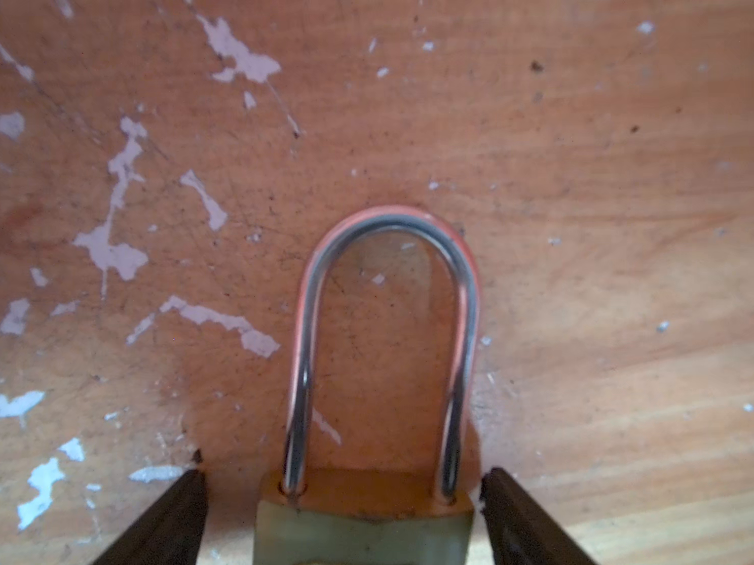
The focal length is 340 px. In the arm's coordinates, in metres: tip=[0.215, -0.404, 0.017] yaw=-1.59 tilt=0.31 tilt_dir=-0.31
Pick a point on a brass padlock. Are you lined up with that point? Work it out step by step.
Brass padlock: at (360, 538)
Where the gripper would land: (340, 489)
Offset right in the picture: about 0.004 m
Offset up in the picture: about -0.005 m
Picture right, in the arm's axes = (cos(yaw), sin(yaw)) = (cos(-1.59), sin(-1.59)) = (-0.019, -1.000)
Picture up, in the arm's axes = (-sin(yaw), cos(yaw)) = (1.000, -0.019)
Move = offset right * picture right + offset up * picture up = 0.004 * (-0.019, -1.000) + (-0.005) * (1.000, -0.019) = (-0.005, -0.004) m
Goal = tip + move = (0.215, -0.404) + (-0.005, -0.004) = (0.210, -0.408) m
Length of the move = sqrt((-0.005)^2 + (-0.004)^2) = 0.006 m
Lined up (within 0.02 m)? 0.006 < 0.02, so yes
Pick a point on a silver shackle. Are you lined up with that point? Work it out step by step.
Silver shackle: at (373, 220)
Where the gripper would land: (340, 489)
Offset right in the picture: about 0.009 m
Offset up in the picture: about 0.068 m
Picture right, in the arm's axes = (cos(yaw), sin(yaw)) = (cos(-1.59), sin(-1.59)) = (-0.019, -1.000)
Picture up, in the arm's axes = (-sin(yaw), cos(yaw)) = (1.000, -0.019)
Move = offset right * picture right + offset up * picture up = 0.009 * (-0.019, -1.000) + 0.068 * (1.000, -0.019) = (0.068, -0.010) m
Goal = tip + move = (0.215, -0.404) + (0.068, -0.010) = (0.283, -0.414) m
Length of the move = sqrt(0.068^2 + (-0.010)^2) = 0.069 m
Lined up (within 0.02 m)? 0.069 >= 0.02, so no
